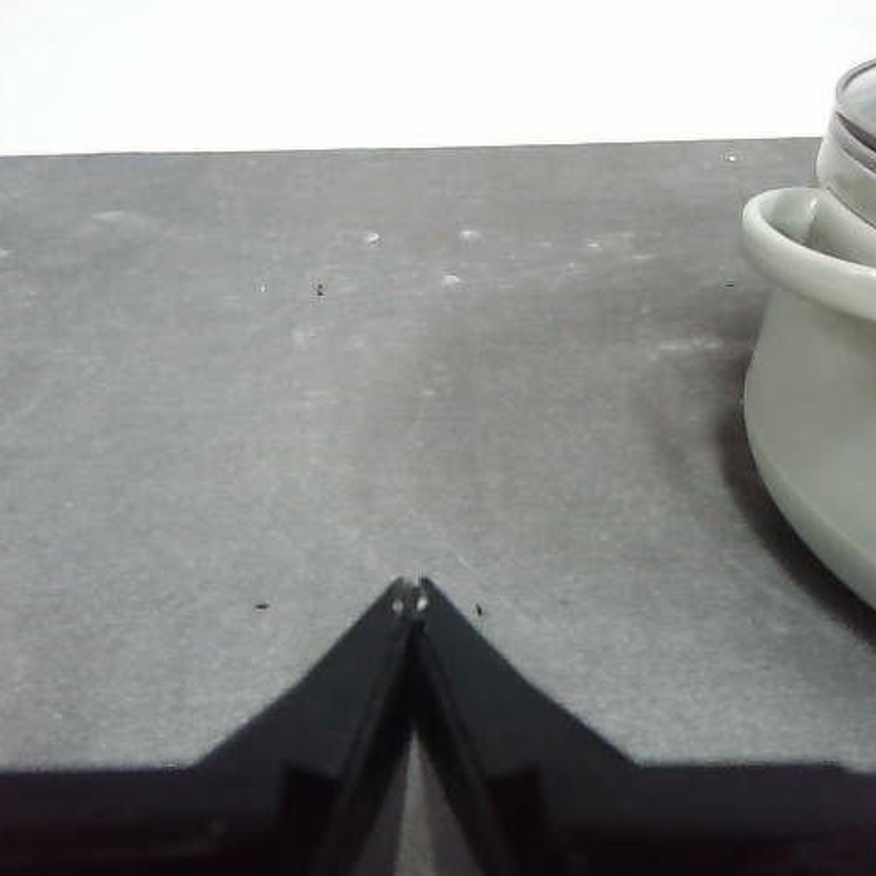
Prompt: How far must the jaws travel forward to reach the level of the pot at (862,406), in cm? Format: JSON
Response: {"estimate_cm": 11.5}

